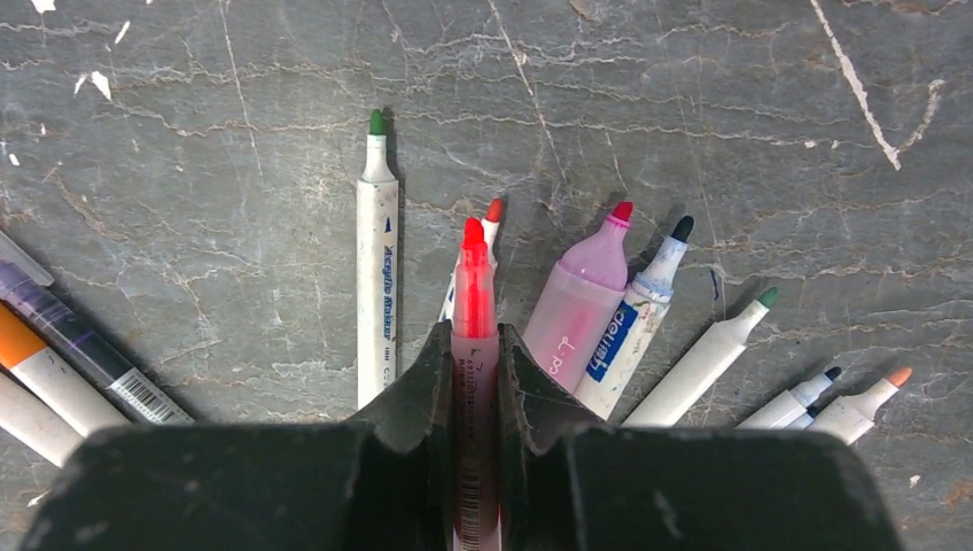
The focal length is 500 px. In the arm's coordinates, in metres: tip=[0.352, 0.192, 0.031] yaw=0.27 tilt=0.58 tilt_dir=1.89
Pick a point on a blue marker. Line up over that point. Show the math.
Blue marker: pixel (637, 320)
Spot straight below the gripper: (481, 308)
Error right in the image ≈ 0.048 m
Error up in the image ≈ 0.002 m
Image right, in the arm's axes = (cos(yaw), sin(yaw)) = (cos(0.27), sin(0.27)) = (0.964, 0.267)
Image up, in the arm's axes = (-sin(yaw), cos(yaw)) = (-0.267, 0.964)
Move = error right * image right + error up * image up = 0.048 * (0.964, 0.267) + 0.002 * (-0.267, 0.964) = (0.046, 0.015) m
Target = tip + move = (0.352, 0.192) + (0.046, 0.015) = (0.398, 0.207) m
Length of the move = sqrt(0.046^2 + 0.015^2) = 0.048 m
Already lined up (within 0.02 m)? 0.048 >= 0.02, so no
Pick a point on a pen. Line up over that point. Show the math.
Pen: pixel (376, 188)
Spot straight below the gripper: (481, 308)
Error right in the image ≈ -0.031 m
Error up in the image ≈ 0.042 m
Image right, in the arm's axes = (cos(yaw), sin(yaw)) = (cos(0.27), sin(0.27)) = (0.964, 0.267)
Image up, in the arm's axes = (-sin(yaw), cos(yaw)) = (-0.267, 0.964)
Move = error right * image right + error up * image up = -0.031 * (0.964, 0.267) + 0.042 * (-0.267, 0.964) = (-0.041, 0.032) m
Target = tip + move = (0.352, 0.192) + (-0.041, 0.032) = (0.311, 0.224) m
Length of the move = sqrt((-0.041)^2 + 0.032^2) = 0.052 m
Already lined up (within 0.02 m)? 0.052 >= 0.02, so no
